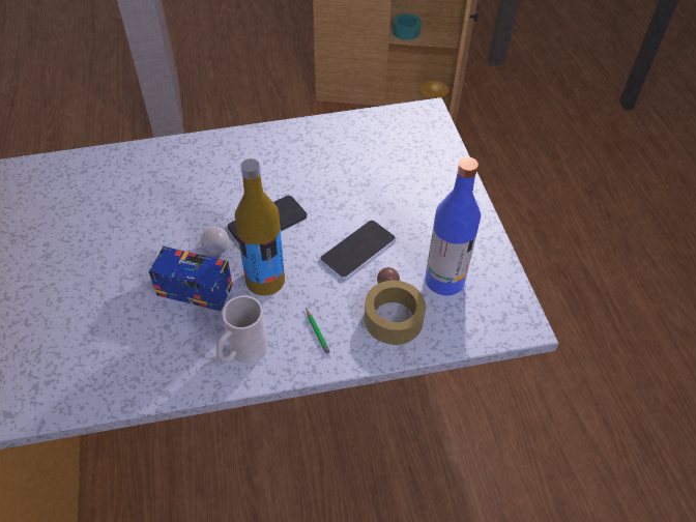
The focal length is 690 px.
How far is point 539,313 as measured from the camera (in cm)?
128.7

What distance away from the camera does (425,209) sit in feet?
4.741

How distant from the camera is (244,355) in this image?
1.189m

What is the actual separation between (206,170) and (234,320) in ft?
1.473

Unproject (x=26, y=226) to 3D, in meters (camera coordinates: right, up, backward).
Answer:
(-0.666, 0.072, -1.404)

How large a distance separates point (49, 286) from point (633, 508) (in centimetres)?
163.2

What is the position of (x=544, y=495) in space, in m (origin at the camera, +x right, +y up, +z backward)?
(0.548, -0.656, -1.966)

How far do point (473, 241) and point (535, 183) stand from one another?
5.342 ft

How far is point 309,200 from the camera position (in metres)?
1.458

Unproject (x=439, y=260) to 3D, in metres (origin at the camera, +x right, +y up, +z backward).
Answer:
(0.162, 0.001, -1.239)

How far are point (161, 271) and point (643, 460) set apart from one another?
60.41 inches

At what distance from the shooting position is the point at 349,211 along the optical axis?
1.439 metres

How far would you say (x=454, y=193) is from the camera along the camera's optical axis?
44.92 inches

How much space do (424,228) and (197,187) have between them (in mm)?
492

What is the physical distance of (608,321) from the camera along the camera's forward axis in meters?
2.336

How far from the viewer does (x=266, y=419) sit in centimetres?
209.1

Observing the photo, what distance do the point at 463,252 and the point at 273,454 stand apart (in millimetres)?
1083

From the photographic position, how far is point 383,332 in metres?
1.217
